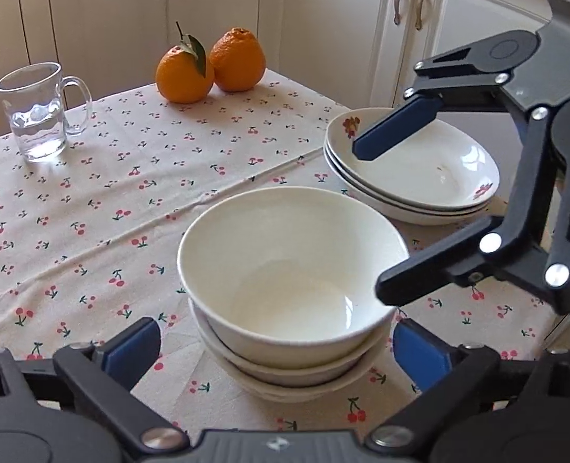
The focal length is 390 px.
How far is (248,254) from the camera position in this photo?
226 mm

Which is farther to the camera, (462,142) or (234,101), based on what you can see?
(234,101)

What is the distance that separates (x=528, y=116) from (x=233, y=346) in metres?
0.158

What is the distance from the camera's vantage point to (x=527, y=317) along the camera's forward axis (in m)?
0.278

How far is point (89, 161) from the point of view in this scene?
38.9 centimetres

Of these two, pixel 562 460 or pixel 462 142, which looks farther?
pixel 462 142

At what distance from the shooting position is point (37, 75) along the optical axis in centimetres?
36.9

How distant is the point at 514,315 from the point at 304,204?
0.666 feet

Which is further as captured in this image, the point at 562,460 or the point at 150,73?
the point at 150,73

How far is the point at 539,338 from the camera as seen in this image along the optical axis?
0.856 ft

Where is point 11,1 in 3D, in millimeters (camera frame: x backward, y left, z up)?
(-722, 729, 618)

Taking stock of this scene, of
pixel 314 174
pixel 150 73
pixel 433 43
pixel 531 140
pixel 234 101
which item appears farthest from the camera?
pixel 150 73

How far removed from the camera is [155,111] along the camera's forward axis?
0.482 meters

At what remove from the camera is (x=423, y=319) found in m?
0.275

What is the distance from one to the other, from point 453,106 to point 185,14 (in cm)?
122.3

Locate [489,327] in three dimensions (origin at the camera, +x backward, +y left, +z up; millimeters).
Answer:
(-270, -159, -75)

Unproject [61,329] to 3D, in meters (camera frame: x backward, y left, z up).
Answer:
(-0.240, 0.158, -0.070)

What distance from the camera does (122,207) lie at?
1.113 feet

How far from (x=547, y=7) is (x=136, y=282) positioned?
0.935m

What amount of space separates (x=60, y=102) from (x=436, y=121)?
0.430m

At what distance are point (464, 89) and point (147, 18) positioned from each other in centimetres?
118.5

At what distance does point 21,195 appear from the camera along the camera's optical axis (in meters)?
0.341

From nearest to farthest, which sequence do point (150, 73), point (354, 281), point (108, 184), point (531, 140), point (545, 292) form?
point (545, 292)
point (531, 140)
point (354, 281)
point (108, 184)
point (150, 73)
